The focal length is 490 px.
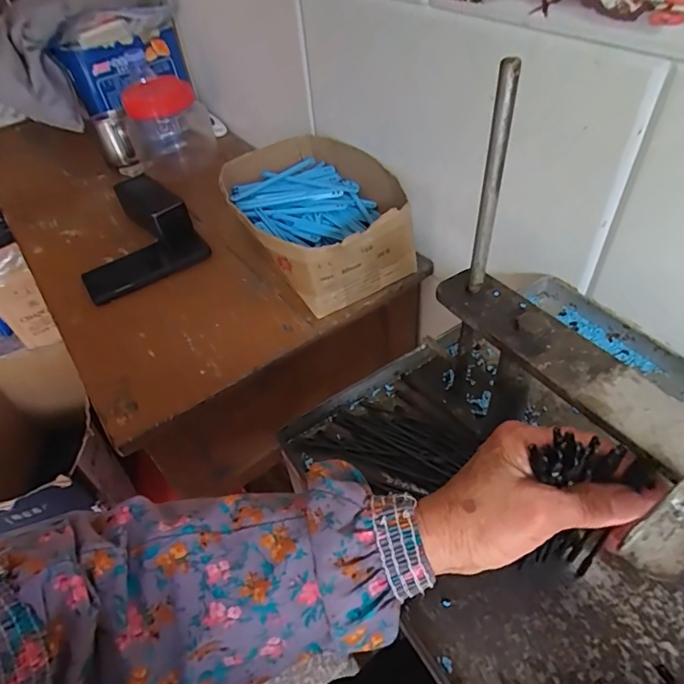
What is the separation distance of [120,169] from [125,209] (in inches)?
4.78

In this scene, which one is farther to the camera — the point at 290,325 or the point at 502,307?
the point at 290,325

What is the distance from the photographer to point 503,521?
0.818 ft

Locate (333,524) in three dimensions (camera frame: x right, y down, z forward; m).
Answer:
(-0.004, 0.096, 0.260)

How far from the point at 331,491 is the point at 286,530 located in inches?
1.29

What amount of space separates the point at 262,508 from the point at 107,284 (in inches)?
18.66

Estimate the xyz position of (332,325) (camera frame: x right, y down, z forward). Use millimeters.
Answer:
(-11, -19, 570)

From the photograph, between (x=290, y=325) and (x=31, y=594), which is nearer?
(x=31, y=594)

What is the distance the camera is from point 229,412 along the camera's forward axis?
555 millimetres

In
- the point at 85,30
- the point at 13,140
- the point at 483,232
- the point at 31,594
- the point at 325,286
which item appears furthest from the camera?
the point at 13,140

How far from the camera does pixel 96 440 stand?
0.61 metres

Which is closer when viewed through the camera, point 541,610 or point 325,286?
point 541,610

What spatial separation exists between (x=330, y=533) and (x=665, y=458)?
0.565ft

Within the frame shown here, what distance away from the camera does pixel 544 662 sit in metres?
0.29

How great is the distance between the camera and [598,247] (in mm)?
427

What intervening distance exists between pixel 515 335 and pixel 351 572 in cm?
16.9

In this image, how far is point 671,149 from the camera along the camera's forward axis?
34.7 cm

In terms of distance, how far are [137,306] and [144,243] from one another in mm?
126

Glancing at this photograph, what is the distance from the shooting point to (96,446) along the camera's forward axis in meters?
0.62

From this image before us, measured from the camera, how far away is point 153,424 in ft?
1.60

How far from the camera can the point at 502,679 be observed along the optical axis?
282mm

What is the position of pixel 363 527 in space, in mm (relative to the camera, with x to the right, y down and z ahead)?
(12, 100, 266)

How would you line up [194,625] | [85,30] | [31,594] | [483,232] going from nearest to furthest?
[31,594], [194,625], [483,232], [85,30]
